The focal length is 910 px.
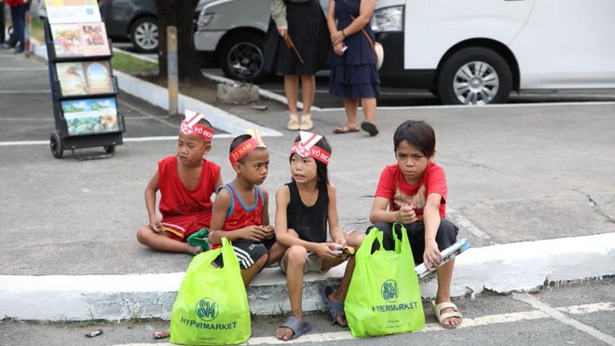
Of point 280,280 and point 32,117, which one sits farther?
point 32,117

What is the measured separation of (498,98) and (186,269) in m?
6.75

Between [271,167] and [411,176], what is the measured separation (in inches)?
117

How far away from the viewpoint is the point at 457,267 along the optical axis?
5074mm

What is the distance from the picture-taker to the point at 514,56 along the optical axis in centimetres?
1062

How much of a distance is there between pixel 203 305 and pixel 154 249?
1.11 metres

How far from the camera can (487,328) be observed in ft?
15.1

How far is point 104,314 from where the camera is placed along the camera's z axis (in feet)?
15.4

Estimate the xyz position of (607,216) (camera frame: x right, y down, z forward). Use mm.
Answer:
(1963, 287, 5973)

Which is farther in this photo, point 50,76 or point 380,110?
point 380,110

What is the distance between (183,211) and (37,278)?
957 mm

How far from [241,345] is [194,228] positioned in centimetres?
105

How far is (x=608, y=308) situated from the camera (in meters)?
4.89

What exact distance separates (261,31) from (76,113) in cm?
544

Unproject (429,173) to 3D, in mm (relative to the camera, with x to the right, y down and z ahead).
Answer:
(646, 5, 4840)

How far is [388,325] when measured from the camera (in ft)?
14.7

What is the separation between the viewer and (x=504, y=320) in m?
4.74

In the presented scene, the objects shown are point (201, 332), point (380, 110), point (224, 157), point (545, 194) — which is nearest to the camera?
point (201, 332)

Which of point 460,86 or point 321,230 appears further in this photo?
point 460,86

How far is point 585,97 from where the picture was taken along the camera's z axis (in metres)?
12.2

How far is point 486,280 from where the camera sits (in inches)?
203

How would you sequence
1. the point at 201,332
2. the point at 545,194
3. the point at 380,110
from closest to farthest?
the point at 201,332 → the point at 545,194 → the point at 380,110

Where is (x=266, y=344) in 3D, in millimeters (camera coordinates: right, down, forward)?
(-201, 830, 4414)
